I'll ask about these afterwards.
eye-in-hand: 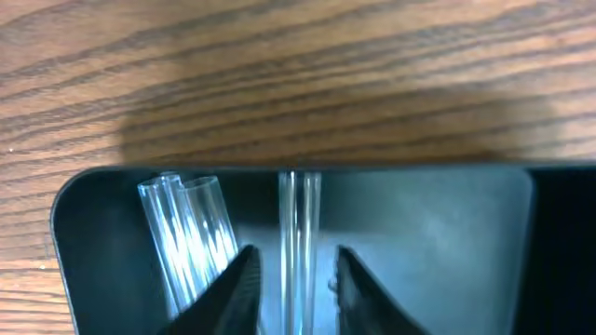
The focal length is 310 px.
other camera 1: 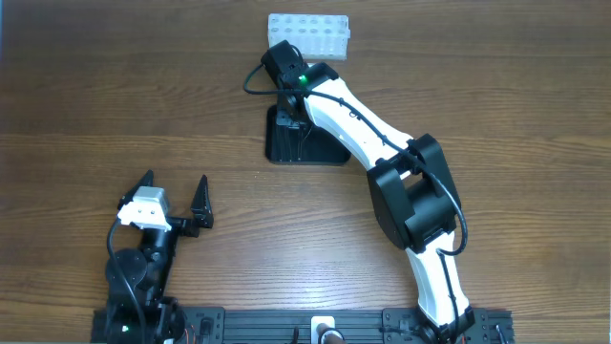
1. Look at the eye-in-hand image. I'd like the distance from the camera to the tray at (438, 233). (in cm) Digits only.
14
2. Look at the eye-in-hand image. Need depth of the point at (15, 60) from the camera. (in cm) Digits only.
13
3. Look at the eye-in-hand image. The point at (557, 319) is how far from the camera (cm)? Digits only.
12
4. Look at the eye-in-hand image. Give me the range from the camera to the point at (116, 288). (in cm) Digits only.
12
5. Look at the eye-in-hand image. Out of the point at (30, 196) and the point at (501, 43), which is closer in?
point at (501, 43)
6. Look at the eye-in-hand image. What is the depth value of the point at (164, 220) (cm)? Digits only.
14
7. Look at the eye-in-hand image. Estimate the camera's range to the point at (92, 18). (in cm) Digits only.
13
